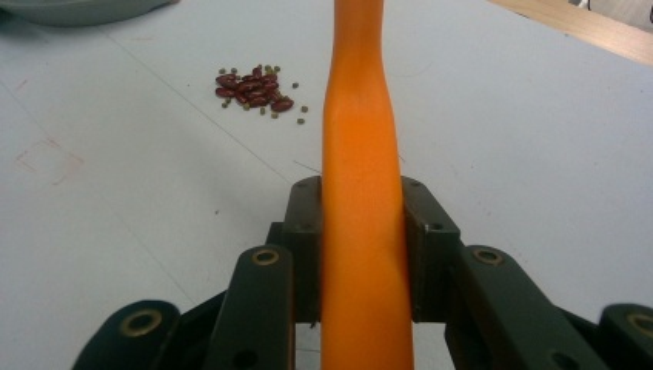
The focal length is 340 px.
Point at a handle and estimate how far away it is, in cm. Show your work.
Pixel: (359, 154)
Endpoints: (322, 186), (401, 184)
Size in the image = sqrt((401 - 322)^2 + (186 - 184)^2) = 79 px
Real size: about 2.2 cm
Depth = focal length * real size / size in the image = 340 * 2.2 / 79 = 9.5 cm
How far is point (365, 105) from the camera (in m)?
0.108
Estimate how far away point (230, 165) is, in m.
0.236
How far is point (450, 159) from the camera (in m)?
0.242
